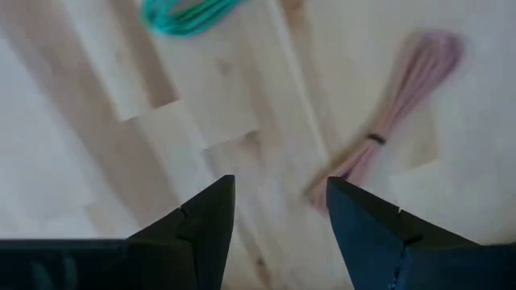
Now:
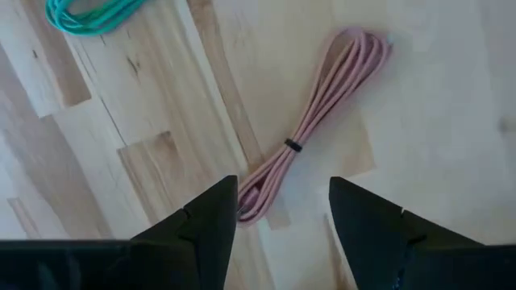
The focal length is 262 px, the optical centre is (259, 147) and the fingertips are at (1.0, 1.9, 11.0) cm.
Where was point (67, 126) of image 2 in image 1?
[151, 128]
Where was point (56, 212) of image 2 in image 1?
[134, 215]
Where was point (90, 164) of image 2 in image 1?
[174, 166]
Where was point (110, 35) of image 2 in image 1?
[201, 37]
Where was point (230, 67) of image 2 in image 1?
[318, 67]
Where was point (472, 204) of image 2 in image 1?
out of view
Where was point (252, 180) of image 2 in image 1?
[339, 173]
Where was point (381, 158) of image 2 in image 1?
[446, 149]
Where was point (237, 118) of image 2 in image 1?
[322, 116]
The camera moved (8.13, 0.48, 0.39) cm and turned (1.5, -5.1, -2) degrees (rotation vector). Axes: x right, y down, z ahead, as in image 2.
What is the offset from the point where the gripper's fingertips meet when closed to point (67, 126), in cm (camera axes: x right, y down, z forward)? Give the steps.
In image 1: (151, 128)
Lens distortion: small
With the camera's turn undone = (151, 128) rotated by (-1.5, 5.1, 2) degrees = (178, 132)
Parallax in x = 178 - 67 = 111 px
Pixels from centre = 178 - 259 = -81 px
Depth = (focal length * move right - pixels from centre * move ahead) / parallax = (262 * 8.13 - (-81) * 0.39) / 111 = (2130.06 - (-31.59)) / 111 = 2161.65 / 111 = 19.5 cm
Right of the camera: about -14.5 cm
Down from the camera: about -1.6 cm
Offset = (right, down, depth) - fingertips = (-14.5, -1.6, 19.5) - (1.0, 1.9, 11.0) = (-15.5, -3.5, 8.5) cm
Would the fingertips close on that exact spot? no
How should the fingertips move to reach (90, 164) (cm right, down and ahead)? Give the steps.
In image 1: (174, 166)
Lens distortion: small
With the camera's turn undone = (174, 166) rotated by (-1.5, 5.1, 2) degrees = (198, 170)
Parallax in x = 198 - 90 = 108 px
Pixels from centre = 198 - 259 = -61 px
Depth = (focal length * move right - pixels from centre * move ahead) / parallax = (262 * 8.13 - (-61) * 0.39) / 108 = (2130.06 - (-23.79)) / 108 = 2153.85 / 108 = 19.9 cm
Right of the camera: about -13.0 cm
Down from the camera: about 1.3 cm
Offset = (right, down, depth) - fingertips = (-13.0, 1.3, 19.9) - (1.0, 1.9, 11.0) = (-14.0, -0.6, 8.9) cm
Would the fingertips close on that exact spot? no
